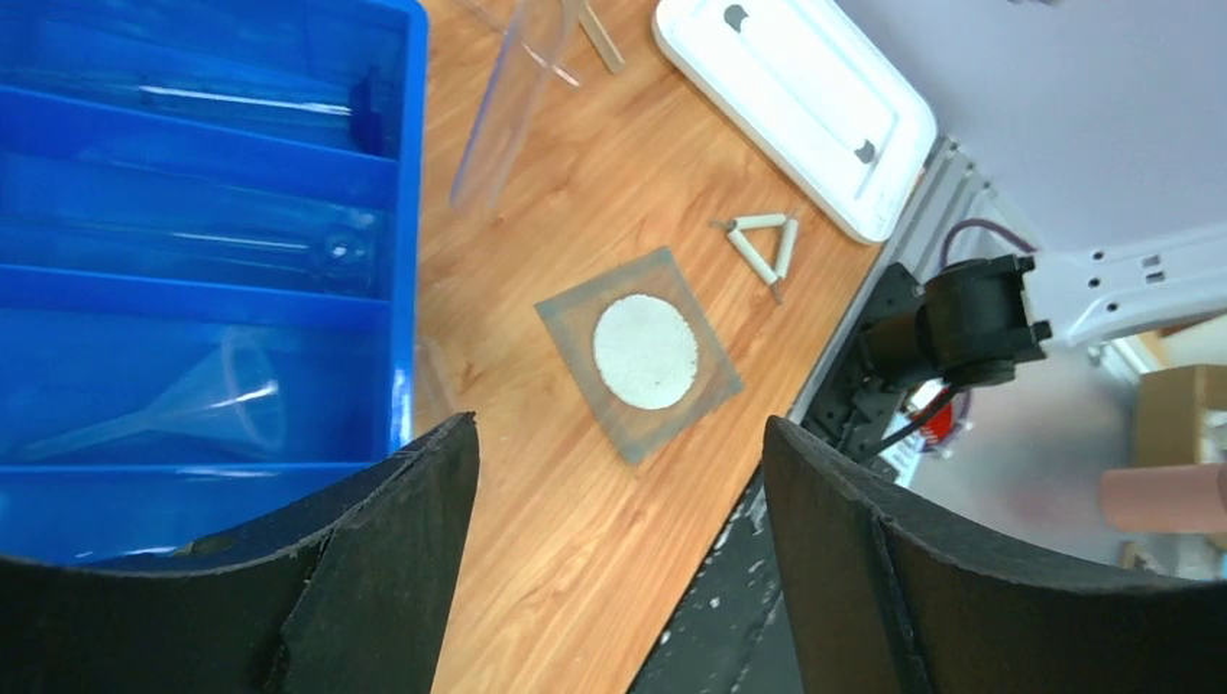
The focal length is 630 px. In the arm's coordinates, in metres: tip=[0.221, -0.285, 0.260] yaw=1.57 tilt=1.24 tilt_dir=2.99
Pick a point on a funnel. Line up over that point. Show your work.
Funnel: pixel (219, 405)
Spot straight below the gripper: (444, 503)
Offset right in the picture ~ -0.116 m
Offset up in the picture ~ 0.037 m
Picture right, in the arm's axes = (cos(yaw), sin(yaw)) = (cos(1.57), sin(1.57)) = (0.001, 1.000)
Picture up, in the arm's axes = (-sin(yaw), cos(yaw)) = (-1.000, 0.001)
Move = offset right * picture right + offset up * picture up = -0.116 * (0.001, 1.000) + 0.037 * (-1.000, 0.001) = (-0.037, -0.116) m
Goal = tip + move = (0.221, -0.285) + (-0.037, -0.116) = (0.184, -0.401) m
Distance to move = sqrt((-0.037)**2 + (-0.116)**2) = 0.122 m
Lined up before the move (within 0.02 m)? 0.122 >= 0.02, so no
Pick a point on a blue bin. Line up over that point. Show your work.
Blue bin: pixel (295, 90)
Spot straight below the gripper: (444, 503)
Offset right in the picture ~ -0.114 m
Offset up in the picture ~ 0.236 m
Picture right, in the arm's axes = (cos(yaw), sin(yaw)) = (cos(1.57), sin(1.57)) = (0.001, 1.000)
Picture up, in the arm's axes = (-sin(yaw), cos(yaw)) = (-1.000, 0.001)
Move = offset right * picture right + offset up * picture up = -0.114 * (0.001, 1.000) + 0.236 * (-1.000, 0.001) = (-0.236, -0.114) m
Goal = tip + move = (0.221, -0.285) + (-0.236, -0.114) = (-0.015, -0.399) m
Distance to move = sqrt((-0.236)**2 + (-0.114)**2) = 0.262 m
Lined up before the move (within 0.02 m)? 0.262 >= 0.02, so no
